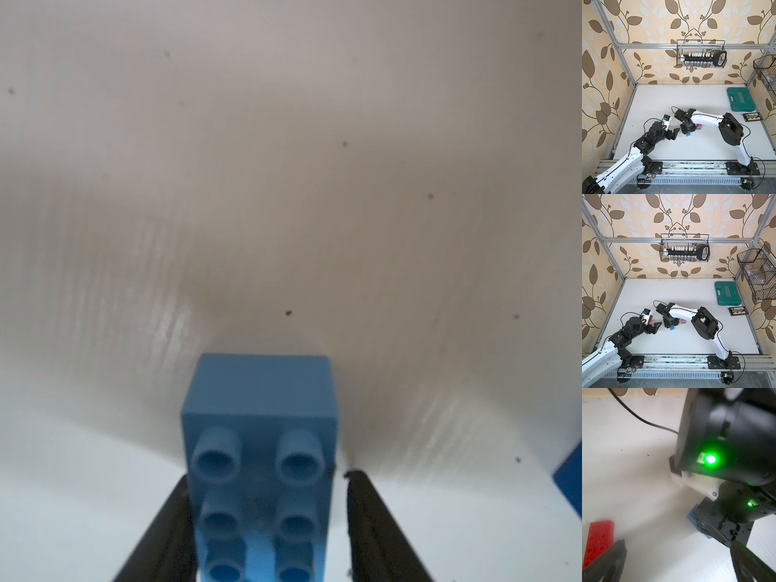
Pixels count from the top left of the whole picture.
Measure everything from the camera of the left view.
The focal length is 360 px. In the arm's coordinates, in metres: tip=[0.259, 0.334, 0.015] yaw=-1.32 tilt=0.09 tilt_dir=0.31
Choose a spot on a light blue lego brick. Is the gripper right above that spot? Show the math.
Light blue lego brick: at (261, 422)
Where the gripper would land: (265, 500)
Offset right in the picture ≈ -0.001 m
Offset up in the picture ≈ 0.034 m
Picture right, in the arm's axes = (cos(yaw), sin(yaw)) = (cos(-1.32), sin(-1.32)) = (0.248, -0.969)
Picture up, in the arm's axes = (-sin(yaw), cos(yaw)) = (0.969, 0.248)
Move = offset right * picture right + offset up * picture up = -0.001 * (0.248, -0.969) + 0.034 * (0.969, 0.248) = (0.033, 0.009) m
Goal = tip + move = (0.259, 0.334) + (0.033, 0.009) = (0.292, 0.343) m
Length of the move = sqrt(0.033^2 + 0.009^2) = 0.034 m
Lined up (within 0.02 m)? 0.034 >= 0.02, so no
